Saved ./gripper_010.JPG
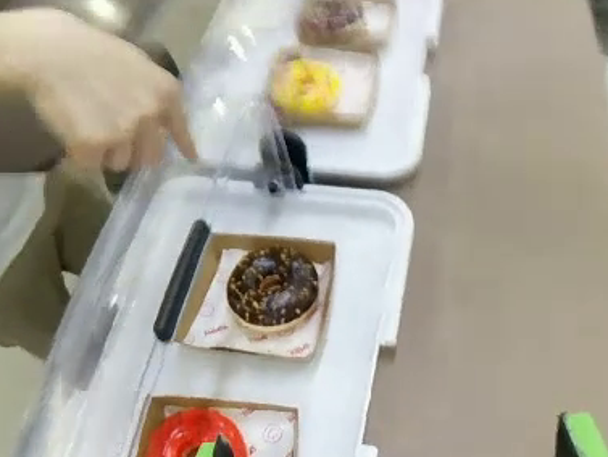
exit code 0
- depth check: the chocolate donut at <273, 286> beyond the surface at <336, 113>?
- No.
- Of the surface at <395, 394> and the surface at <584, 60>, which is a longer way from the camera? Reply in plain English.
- Ranking the surface at <395, 394> and the surface at <584, 60> by depth, the farther comes out as the surface at <584, 60>.
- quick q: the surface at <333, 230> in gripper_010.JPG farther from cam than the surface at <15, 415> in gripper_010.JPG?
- No.
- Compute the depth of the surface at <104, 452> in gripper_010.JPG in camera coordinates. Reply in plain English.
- The surface at <104, 452> in gripper_010.JPG lies at roughly 0.349 m from the camera.
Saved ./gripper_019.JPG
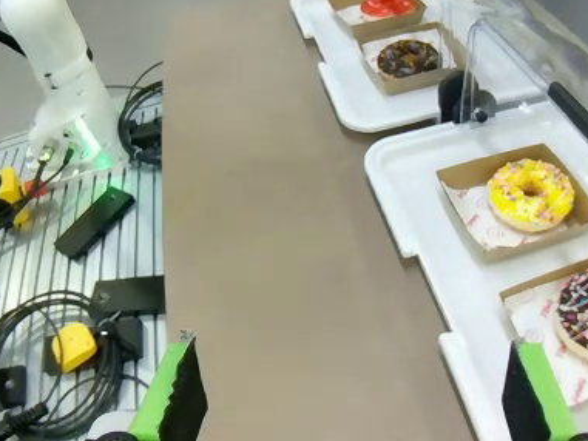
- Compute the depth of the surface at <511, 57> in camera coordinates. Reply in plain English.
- Along the camera's viewing axis, the surface at <511, 57> is 0.500 m out.
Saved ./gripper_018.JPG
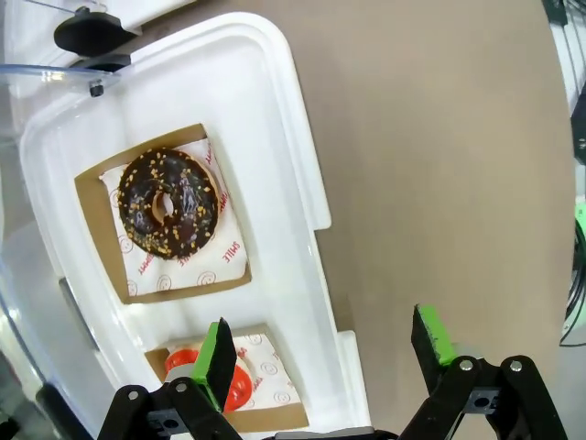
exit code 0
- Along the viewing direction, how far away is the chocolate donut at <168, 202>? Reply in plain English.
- The distance between the lens and the chocolate donut at <168, 202> is 0.262 m.
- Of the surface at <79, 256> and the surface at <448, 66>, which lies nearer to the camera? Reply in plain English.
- Between the surface at <448, 66> and the surface at <79, 256>, the nearer to the camera turns out to be the surface at <448, 66>.
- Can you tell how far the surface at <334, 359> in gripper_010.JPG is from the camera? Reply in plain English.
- The surface at <334, 359> in gripper_010.JPG has a depth from the camera of 0.548 m.
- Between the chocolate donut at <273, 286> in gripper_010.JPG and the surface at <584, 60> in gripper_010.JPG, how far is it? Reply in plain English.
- The actual distance between the surface at <584, 60> in gripper_010.JPG and the chocolate donut at <273, 286> in gripper_010.JPG is close to 0.583 m.
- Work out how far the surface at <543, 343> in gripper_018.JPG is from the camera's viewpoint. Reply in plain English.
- The estimated depth of the surface at <543, 343> in gripper_018.JPG from the camera is 0.292 m.
